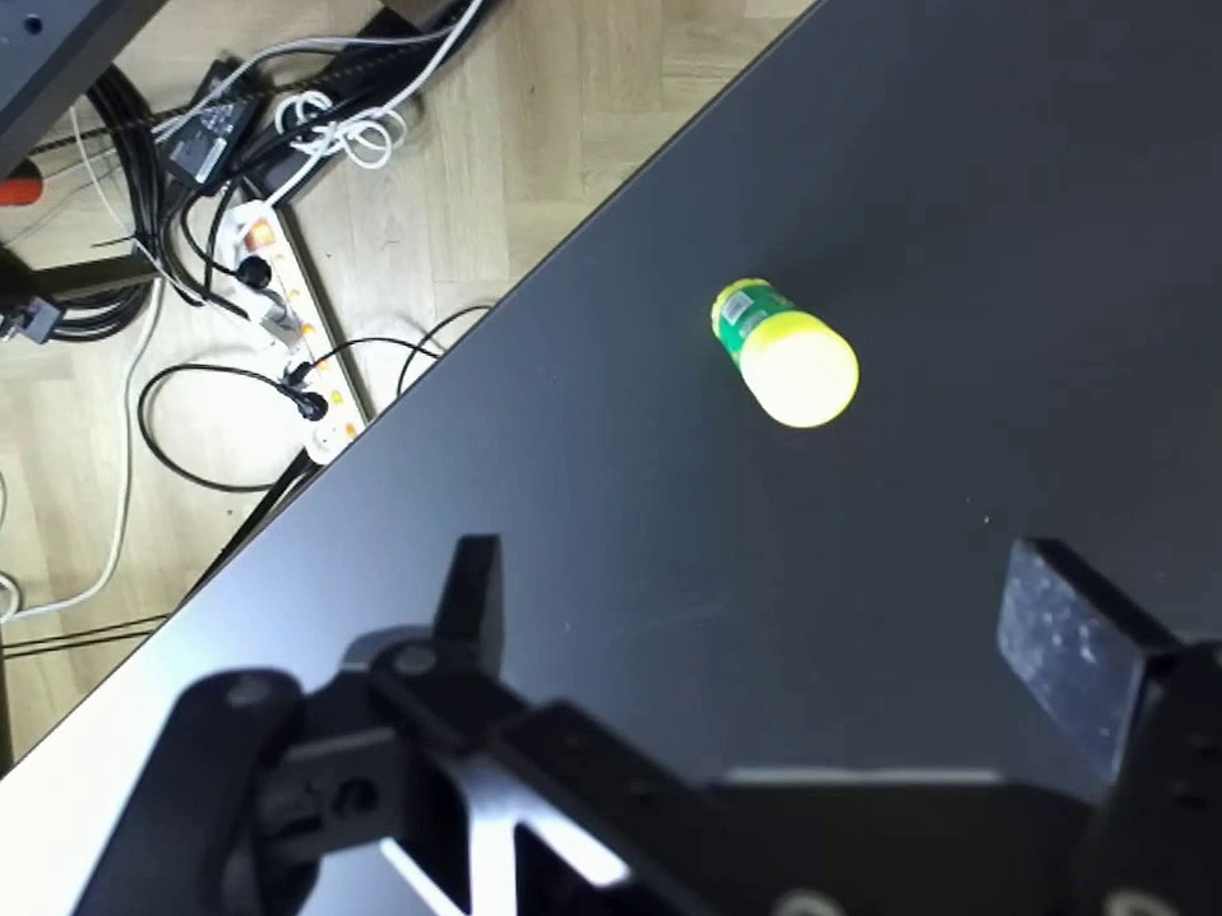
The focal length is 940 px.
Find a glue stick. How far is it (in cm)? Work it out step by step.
Pixel: (783, 351)
Edges: (750, 392), (811, 314)
Apparent size = √((811 − 750)² + (392 − 314)²) = 99 px
Real size ≈ 3.0 cm
Depth = focal length × real size / apparent size = 940 × 3.0 / 99 = 28.5 cm
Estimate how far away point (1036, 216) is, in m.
0.375
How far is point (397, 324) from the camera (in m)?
1.147
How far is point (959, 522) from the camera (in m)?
0.415
